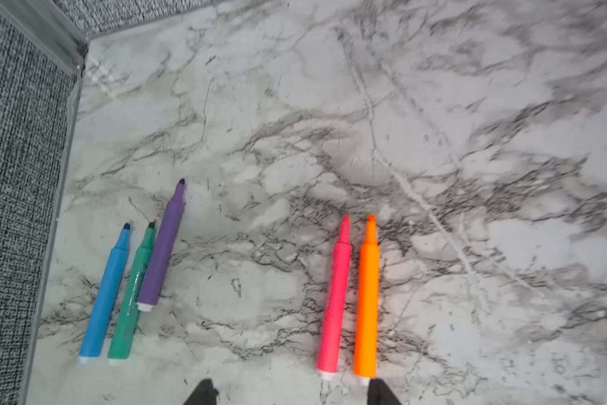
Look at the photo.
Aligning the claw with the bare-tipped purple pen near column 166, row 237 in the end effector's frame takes 5 inches to the left and 2 inches down.
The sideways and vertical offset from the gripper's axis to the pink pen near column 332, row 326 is 1 inch to the right and 3 inches down.
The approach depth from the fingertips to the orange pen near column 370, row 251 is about 5 inches.
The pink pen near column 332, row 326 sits 9 inches from the camera.
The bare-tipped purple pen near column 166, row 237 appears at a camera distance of 11 inches.
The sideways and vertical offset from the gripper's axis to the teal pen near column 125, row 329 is 6 inches to the left and 4 inches down.
